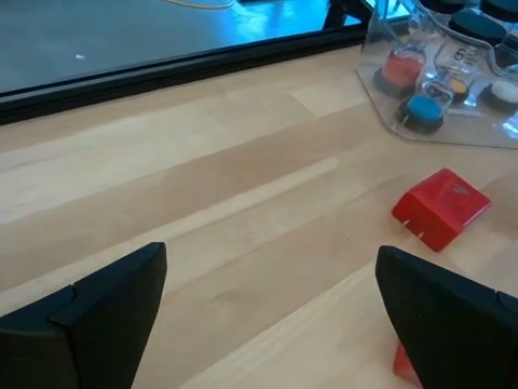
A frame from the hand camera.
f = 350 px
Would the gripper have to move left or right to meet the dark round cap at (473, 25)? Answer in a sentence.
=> Measured against the claw, the dark round cap at (473, 25) lies right.
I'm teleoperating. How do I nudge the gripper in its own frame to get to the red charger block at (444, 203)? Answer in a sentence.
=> Measured from the fingertips in the end effector's frame, the red charger block at (444, 203) lies 14.3 centimetres right, 3.7 centimetres down and 14.5 centimetres forward.
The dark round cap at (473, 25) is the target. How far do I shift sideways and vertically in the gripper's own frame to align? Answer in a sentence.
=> The sideways and vertical offset from the gripper's axis to the dark round cap at (473, 25) is 19.4 centimetres right and 9.4 centimetres up.
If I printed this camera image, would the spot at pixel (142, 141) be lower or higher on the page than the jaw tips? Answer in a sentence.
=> The spot at pixel (142, 141) is higher in the camera image.
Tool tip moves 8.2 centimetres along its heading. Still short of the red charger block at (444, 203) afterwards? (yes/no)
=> yes
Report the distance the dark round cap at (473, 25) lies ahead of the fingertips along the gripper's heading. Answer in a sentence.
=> To be level with the dark round cap at (473, 25), the gripper must still advance 23.7 centimetres.
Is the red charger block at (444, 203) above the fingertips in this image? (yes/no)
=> Yes.
